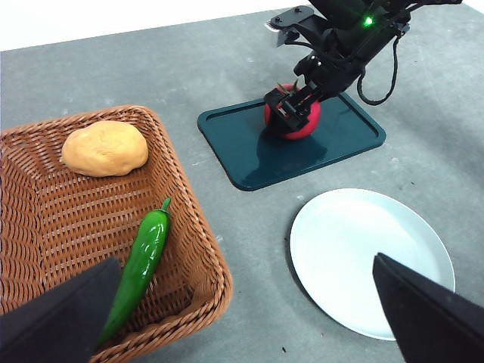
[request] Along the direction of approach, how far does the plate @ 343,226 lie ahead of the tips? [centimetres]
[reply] Around 27.8 cm.
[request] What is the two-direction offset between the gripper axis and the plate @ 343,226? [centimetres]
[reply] Right 11.9 cm and down 13.2 cm.
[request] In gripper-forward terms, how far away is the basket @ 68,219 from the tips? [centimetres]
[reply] Around 24.7 cm.
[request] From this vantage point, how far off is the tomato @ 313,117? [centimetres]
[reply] Around 49.1 cm.
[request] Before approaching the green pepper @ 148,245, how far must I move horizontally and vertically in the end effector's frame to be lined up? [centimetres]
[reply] Left 10.1 cm and down 11.0 cm.
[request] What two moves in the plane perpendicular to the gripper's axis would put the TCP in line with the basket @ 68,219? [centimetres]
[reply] Left 20.4 cm and down 10.6 cm.
